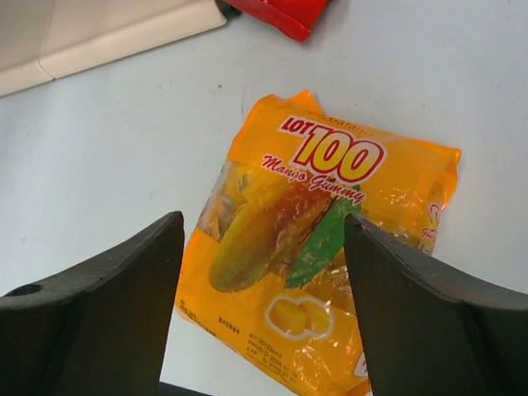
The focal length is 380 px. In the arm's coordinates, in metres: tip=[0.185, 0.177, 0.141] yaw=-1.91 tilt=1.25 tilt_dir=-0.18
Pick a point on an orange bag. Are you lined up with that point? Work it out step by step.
Orange bag: pixel (329, 225)
Where the gripper would land if lowered vertically: (314, 244)
Gap right in the image: about 0.008 m
Gap up in the image: about 0.009 m
Image right, in the arm's axes = (cos(yaw), sin(yaw)) = (cos(-1.91), sin(-1.91)) = (-0.333, -0.943)
Image up, in the arm's axes = (-sin(yaw), cos(yaw)) = (0.943, -0.333)
Move = gap right * image right + gap up * image up = 0.008 * (-0.333, -0.943) + 0.009 * (0.943, -0.333) = (0.006, -0.011) m
Goal = tip + move = (0.185, 0.177) + (0.006, -0.011) = (0.191, 0.166) m
Length of the move = sqrt(0.006^2 + (-0.011)^2) = 0.013 m
Lined up (within 0.02 m)? 0.013 < 0.02, so yes
